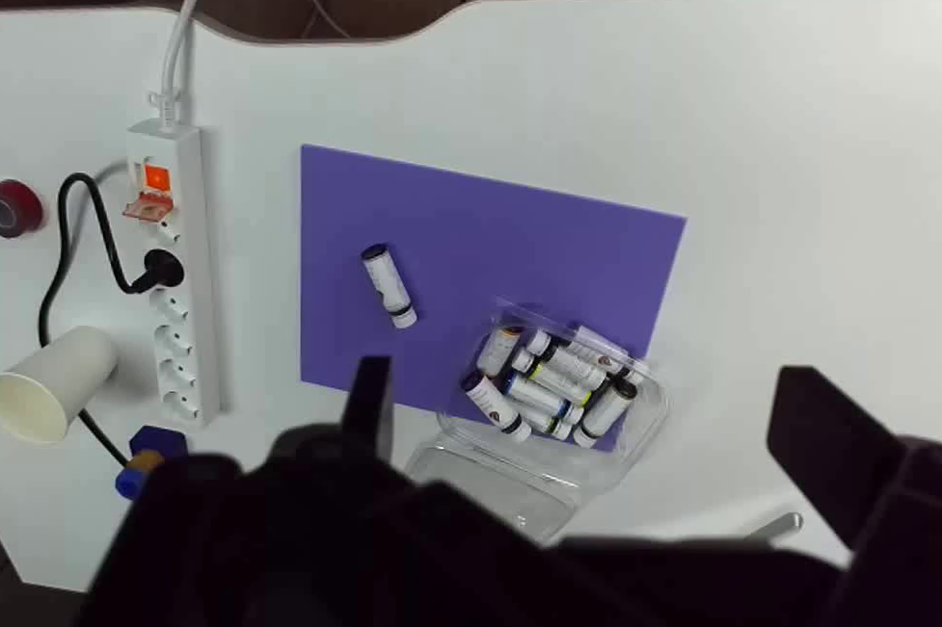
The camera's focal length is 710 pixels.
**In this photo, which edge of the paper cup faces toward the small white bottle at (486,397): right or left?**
right

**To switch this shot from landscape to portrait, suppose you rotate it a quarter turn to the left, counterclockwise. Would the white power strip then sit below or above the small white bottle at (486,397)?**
below

